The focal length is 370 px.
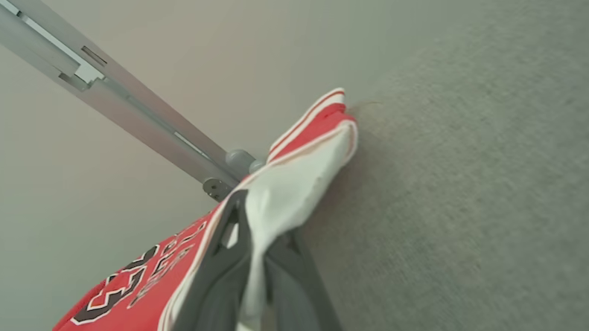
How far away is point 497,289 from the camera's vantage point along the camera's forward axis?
5.54 inches

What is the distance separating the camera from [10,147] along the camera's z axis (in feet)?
1.628

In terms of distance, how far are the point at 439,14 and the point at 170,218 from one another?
0.533 m

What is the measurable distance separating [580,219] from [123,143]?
541 millimetres

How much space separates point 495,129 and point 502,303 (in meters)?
0.083

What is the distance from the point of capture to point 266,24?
484 mm

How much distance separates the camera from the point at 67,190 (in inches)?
22.20

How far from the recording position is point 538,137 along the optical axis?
16.9cm

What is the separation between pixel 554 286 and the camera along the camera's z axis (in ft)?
0.432

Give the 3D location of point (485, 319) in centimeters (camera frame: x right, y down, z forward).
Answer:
(6.6, 5.4, 13.6)

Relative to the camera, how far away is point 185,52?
1.588ft

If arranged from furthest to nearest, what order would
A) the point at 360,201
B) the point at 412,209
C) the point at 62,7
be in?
the point at 62,7, the point at 360,201, the point at 412,209

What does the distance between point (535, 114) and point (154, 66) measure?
44.6 cm

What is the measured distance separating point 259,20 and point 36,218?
1.665 ft

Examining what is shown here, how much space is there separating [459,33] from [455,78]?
0.167ft

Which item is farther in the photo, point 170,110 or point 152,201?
point 152,201

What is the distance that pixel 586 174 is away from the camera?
0.489ft

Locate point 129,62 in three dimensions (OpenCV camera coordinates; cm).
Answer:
(-22.6, -14.2, 47.4)

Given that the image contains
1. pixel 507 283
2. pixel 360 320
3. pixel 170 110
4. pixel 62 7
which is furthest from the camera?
pixel 170 110

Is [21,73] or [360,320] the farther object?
[21,73]

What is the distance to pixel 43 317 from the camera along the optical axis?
2.462 ft

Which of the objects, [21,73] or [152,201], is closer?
[21,73]

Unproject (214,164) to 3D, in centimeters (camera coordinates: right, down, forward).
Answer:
(-13.7, -0.1, 60.8)
